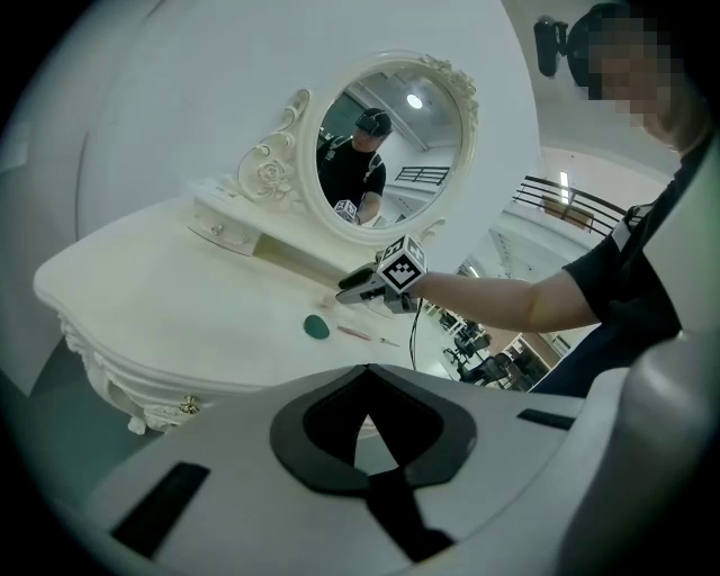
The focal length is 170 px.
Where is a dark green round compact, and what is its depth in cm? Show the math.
Location: (313, 324)
Edges: (306, 318), (326, 337)
Size in pixels = sqrt((326 - 306)**2 + (337 - 318)**2) = 28 px
Actual size ~ 5.7 cm
Depth = focal length * actual size / size in pixels = 170 * 5.7 / 28 = 34.6 cm
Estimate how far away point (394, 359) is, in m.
0.42
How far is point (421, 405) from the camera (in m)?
0.06
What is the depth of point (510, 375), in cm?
251.9
